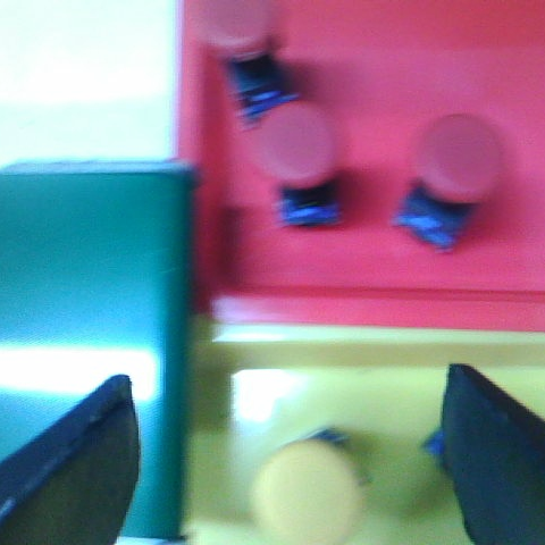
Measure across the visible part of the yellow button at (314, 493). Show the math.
Physical size ≈ 4.2 cm
Edges: (258, 524), (361, 469)
Apparent size = √((361 − 258)² + (524 − 469)²) = 117 px
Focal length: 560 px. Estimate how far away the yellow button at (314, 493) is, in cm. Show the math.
Distance = focal length × physical size / apparent size = 560 × 4.2 / 117 = 20.1 cm
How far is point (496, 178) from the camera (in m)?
0.222
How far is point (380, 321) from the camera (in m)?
0.258
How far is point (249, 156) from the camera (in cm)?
31.2
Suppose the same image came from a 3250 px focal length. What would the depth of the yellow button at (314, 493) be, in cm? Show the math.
Distance = focal length × physical size / apparent size = 3250 × 4.2 / 117 = 116.7 cm
